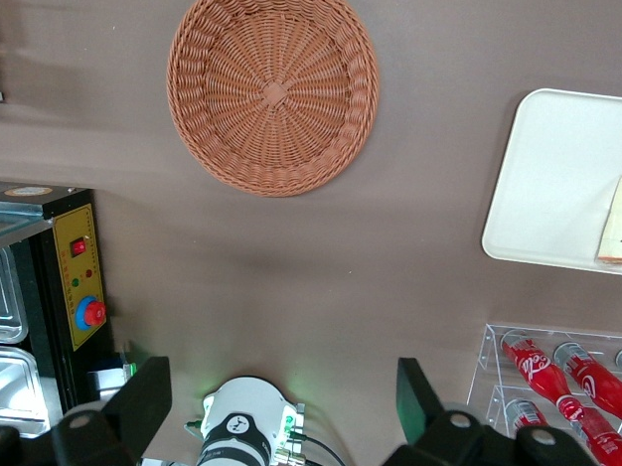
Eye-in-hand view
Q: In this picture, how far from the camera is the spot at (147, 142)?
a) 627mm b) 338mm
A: a)
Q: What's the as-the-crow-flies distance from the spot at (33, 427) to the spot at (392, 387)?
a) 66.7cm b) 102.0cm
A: a)
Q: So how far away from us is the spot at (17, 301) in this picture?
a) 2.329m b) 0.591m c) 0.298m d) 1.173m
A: b)
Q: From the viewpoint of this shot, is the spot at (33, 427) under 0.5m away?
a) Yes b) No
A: b)
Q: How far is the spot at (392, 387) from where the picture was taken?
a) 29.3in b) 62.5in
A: a)
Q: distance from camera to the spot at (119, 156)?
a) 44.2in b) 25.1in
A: b)
